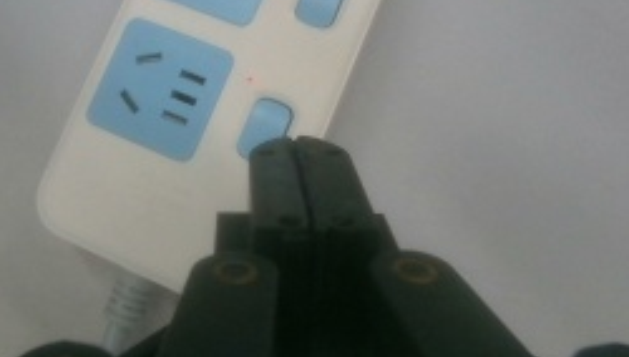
Query: Would you say point x=174, y=124 lies more than 60 mm from where the camera is? Answer yes or no.
Result: yes
Query: Please report the distance between the lens and point x=605, y=54. Answer in mm. Digits only.
Result: 186
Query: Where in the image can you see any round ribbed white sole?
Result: not in this picture
Query: Does this frame include the switch? Answer yes or no.
Result: yes
